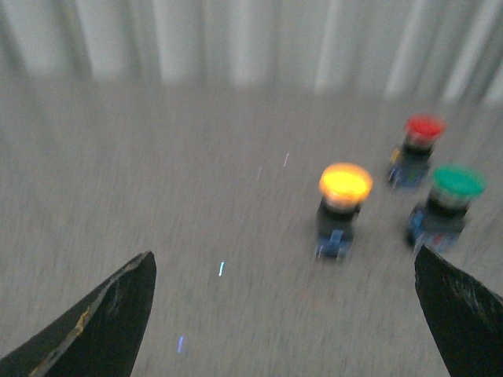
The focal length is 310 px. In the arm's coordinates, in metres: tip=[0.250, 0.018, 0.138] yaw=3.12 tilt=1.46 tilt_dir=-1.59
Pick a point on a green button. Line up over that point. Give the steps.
Green button: at (458, 181)
Going straight down, the gripper lands: below the picture
Error right in the picture ≈ 0.156 m
Error up in the picture ≈ 0.133 m
Picture right, in the arm's axes = (cos(yaw), sin(yaw)) = (cos(3.12), sin(3.12)) = (-1.000, 0.022)
Picture up, in the arm's axes = (-sin(yaw), cos(yaw)) = (-0.022, -1.000)
Move = error right · picture right + error up · picture up = 0.156 · (-1.000, 0.022) + 0.133 · (-0.022, -1.000) = (-0.159, -0.130) m
Target = tip + move = (0.250, 0.018) + (-0.159, -0.130) = (0.091, -0.112) m
Distance to move = √((-0.159)² + (-0.130)²) = 0.205 m
Lined up before moving (within 0.02 m)? 0.205 ≥ 0.02, so no
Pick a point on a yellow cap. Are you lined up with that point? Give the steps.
Yellow cap: at (344, 182)
Going straight down, the gripper lands: below the picture
Error right in the picture ≈ 0.063 m
Error up in the picture ≈ 0.126 m
Picture right, in the arm's axes = (cos(yaw), sin(yaw)) = (cos(3.12), sin(3.12)) = (-1.000, 0.022)
Picture up, in the arm's axes = (-sin(yaw), cos(yaw)) = (-0.022, -1.000)
Move = error right · picture right + error up · picture up = 0.063 · (-1.000, 0.022) + 0.126 · (-0.022, -1.000) = (-0.066, -0.125) m
Target = tip + move = (0.250, 0.018) + (-0.066, -0.125) = (0.184, -0.107) m
Distance to move = √((-0.066)² + (-0.125)²) = 0.141 m
Lined up (within 0.02 m)? 0.141 ≥ 0.02, so no
